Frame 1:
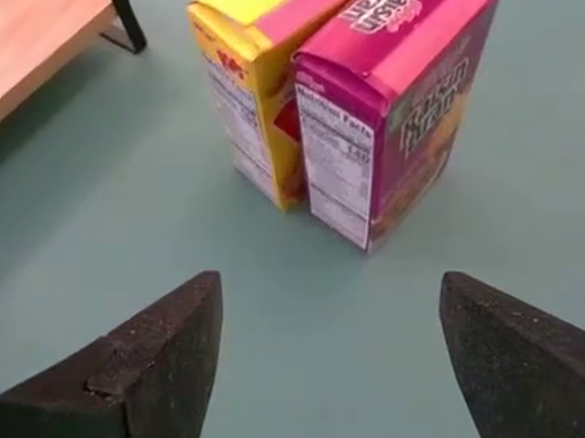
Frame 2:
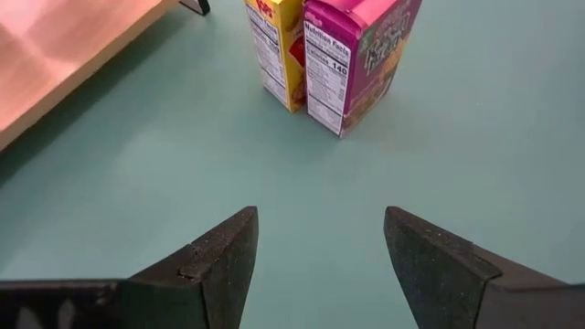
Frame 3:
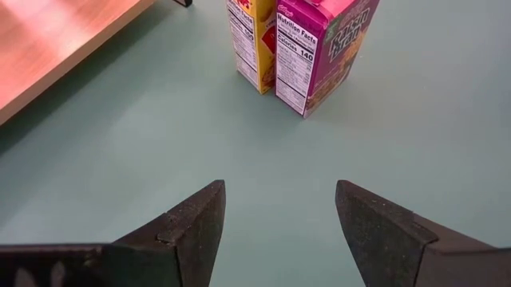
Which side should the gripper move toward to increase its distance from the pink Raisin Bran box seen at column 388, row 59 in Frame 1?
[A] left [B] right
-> A
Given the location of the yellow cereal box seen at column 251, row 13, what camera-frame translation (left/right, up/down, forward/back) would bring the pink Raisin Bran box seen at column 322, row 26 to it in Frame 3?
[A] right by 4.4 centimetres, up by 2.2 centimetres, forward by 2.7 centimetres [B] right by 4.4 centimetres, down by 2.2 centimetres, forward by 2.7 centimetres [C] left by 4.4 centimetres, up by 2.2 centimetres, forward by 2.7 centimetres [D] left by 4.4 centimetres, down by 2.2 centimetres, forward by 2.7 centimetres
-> C
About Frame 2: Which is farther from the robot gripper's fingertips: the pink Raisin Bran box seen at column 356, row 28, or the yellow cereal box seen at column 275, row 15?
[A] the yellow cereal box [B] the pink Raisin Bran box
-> A
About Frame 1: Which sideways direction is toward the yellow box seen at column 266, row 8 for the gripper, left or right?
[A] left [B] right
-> A
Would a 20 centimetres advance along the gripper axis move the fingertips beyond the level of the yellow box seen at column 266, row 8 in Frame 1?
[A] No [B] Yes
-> B
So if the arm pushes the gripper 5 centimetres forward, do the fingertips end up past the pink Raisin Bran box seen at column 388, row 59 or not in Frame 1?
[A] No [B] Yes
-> A
